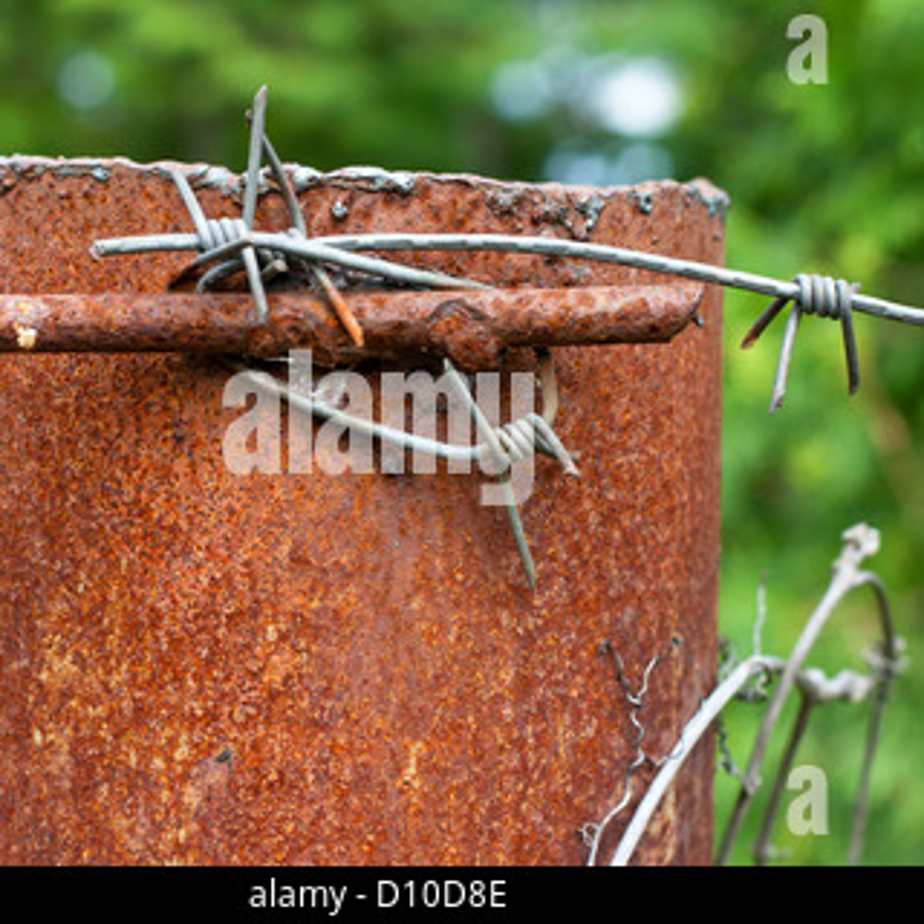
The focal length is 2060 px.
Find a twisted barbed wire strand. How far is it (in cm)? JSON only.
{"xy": [483, 451], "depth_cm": 38.8}
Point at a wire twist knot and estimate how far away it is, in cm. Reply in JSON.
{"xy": [818, 307], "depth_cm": 40.7}
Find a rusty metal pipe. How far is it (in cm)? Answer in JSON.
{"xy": [241, 330], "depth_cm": 38.8}
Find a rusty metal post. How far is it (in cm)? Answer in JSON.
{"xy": [290, 581], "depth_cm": 40.0}
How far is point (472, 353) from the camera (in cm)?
38.3
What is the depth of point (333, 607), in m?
0.401
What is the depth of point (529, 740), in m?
0.412
